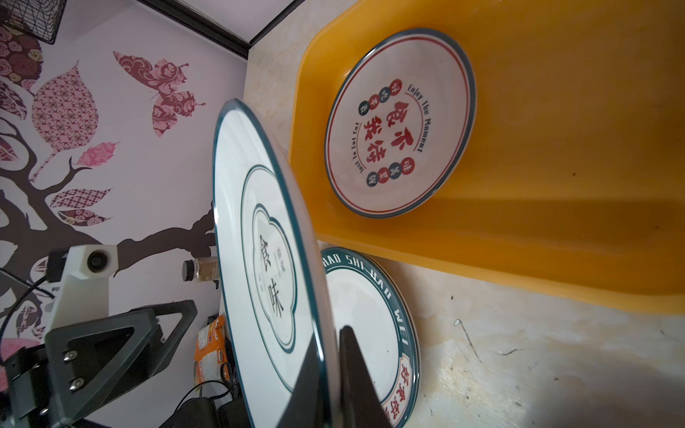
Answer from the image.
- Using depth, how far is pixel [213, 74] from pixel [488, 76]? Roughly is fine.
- approximately 68 cm
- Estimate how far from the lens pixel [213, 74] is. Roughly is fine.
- approximately 66 cm
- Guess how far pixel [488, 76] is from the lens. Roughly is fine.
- approximately 22 cm
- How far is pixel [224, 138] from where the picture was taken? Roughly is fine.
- approximately 16 cm
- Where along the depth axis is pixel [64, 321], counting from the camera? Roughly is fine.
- approximately 20 cm
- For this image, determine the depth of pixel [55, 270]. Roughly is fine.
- approximately 23 cm
